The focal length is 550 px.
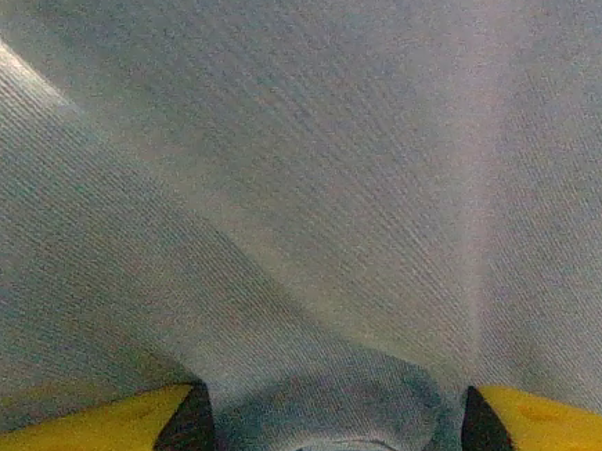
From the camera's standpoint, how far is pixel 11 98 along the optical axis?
0.069m

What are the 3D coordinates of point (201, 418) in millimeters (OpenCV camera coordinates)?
(-17, 32, 92)

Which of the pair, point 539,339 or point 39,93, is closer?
point 39,93

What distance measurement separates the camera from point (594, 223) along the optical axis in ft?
0.277

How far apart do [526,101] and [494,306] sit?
0.035 metres

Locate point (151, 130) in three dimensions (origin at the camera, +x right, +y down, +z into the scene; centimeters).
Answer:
(-2.0, -1.3, 7.2)

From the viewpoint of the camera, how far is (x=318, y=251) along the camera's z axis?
8.2 centimetres

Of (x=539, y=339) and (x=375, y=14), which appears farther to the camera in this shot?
(x=539, y=339)

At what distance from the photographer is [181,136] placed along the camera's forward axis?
0.073m

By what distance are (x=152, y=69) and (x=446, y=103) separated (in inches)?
1.53

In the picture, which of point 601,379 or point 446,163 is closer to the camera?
point 446,163

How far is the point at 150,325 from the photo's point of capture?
0.086 m

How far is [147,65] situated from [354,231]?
37 mm

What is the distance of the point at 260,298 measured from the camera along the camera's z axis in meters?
0.086

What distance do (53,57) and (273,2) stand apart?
0.028 m

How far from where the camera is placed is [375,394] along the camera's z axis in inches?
3.66

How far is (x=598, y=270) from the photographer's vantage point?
0.089 metres

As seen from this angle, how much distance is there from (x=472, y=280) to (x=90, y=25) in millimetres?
66

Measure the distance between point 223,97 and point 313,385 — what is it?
4.9cm

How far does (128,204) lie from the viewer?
7.7cm

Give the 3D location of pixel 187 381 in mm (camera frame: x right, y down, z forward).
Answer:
(-18, 25, 91)
